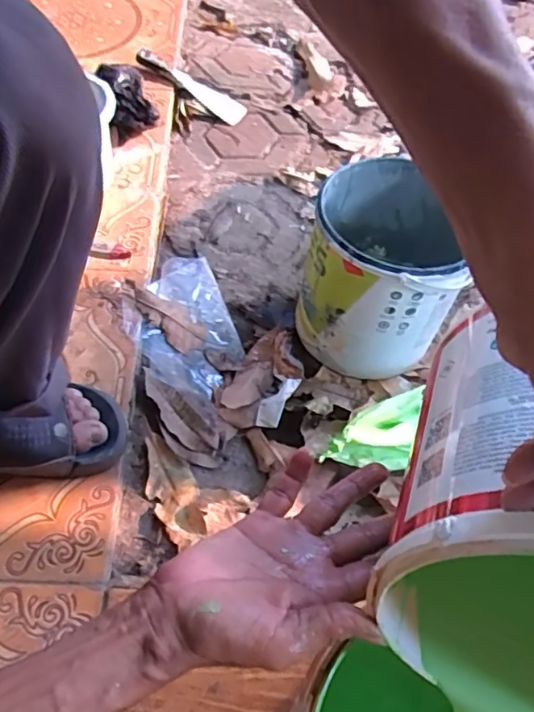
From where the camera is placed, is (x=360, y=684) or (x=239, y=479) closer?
(x=360, y=684)

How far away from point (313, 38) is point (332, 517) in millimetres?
1037

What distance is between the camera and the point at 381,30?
17.7 cm

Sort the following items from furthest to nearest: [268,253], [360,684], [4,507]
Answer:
[268,253], [4,507], [360,684]

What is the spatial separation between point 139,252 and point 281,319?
21.4 cm

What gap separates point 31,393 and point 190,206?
49.3cm

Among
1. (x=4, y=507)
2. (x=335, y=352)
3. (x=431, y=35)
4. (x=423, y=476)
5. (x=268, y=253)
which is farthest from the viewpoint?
(x=268, y=253)

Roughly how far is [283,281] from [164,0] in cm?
73.3

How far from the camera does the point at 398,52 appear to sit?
0.177 meters

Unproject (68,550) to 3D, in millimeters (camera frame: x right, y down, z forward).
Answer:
(-198, 193, 554)

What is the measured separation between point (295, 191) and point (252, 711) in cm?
70.7

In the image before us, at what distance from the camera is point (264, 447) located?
2.128 feet

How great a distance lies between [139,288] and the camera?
753 mm

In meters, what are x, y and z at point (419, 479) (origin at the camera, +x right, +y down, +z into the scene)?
(0.078, 0.063, 0.298)

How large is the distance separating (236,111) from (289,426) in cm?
61.3

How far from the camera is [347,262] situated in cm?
59.6

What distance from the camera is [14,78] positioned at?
252 millimetres

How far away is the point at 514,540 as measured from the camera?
226mm

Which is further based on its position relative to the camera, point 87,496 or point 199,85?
point 199,85

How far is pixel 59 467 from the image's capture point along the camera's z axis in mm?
578

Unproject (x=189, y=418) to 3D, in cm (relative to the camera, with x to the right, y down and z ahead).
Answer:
(-9.0, 7.3, 66.7)

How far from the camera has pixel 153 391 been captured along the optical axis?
67.6 cm

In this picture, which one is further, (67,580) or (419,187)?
(419,187)
